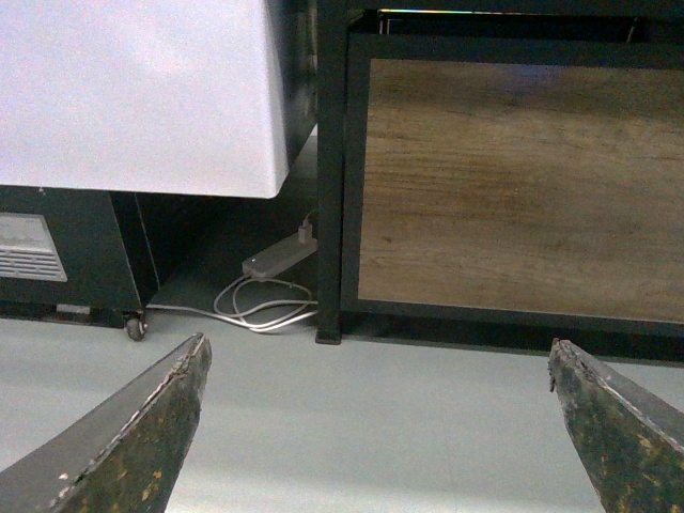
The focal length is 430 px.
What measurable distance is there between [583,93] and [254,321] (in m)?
0.705

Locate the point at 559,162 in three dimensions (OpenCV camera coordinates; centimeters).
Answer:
(32.0, -14.4, 62.2)

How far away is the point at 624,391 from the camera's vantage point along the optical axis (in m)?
0.079

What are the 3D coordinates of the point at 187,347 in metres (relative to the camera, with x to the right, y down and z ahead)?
(-0.032, 0.018, 0.089)

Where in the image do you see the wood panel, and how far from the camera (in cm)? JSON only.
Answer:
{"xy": [513, 182], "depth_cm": 64.3}

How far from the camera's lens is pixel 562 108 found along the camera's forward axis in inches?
22.95

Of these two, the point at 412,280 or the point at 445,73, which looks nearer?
the point at 445,73

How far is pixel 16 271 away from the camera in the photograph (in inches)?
33.04

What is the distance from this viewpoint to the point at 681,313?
0.739m

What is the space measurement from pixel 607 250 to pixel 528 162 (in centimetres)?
21.2

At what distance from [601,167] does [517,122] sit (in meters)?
0.146

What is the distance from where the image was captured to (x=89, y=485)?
0.060m

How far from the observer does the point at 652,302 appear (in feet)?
2.401

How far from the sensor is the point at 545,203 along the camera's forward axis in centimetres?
65.6

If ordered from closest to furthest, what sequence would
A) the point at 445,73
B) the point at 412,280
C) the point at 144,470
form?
the point at 144,470 → the point at 445,73 → the point at 412,280

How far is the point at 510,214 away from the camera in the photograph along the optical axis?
67.1 cm

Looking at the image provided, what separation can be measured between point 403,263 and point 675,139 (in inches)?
16.94
